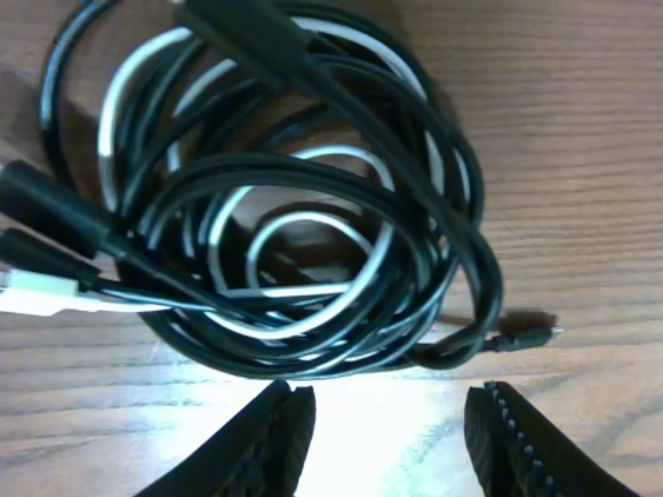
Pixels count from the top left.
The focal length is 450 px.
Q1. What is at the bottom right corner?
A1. It is a black gripper finger.

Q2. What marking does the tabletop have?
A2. It has a streaky wood grain pattern.

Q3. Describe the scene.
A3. A tangled coil of black and white cables lies on a wooden surface, with several connectors sticking out. Two black gripper fingers reach in from the bottom, and bright light reflects off the surface between them.

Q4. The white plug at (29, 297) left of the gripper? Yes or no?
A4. yes

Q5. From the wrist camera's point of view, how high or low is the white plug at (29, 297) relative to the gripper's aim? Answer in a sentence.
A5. Relative to where the jaws point in the wrist view, the white plug at (29, 297) is 17mm up.

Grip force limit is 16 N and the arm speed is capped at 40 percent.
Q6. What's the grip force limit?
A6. The grip force limit is 16 N.

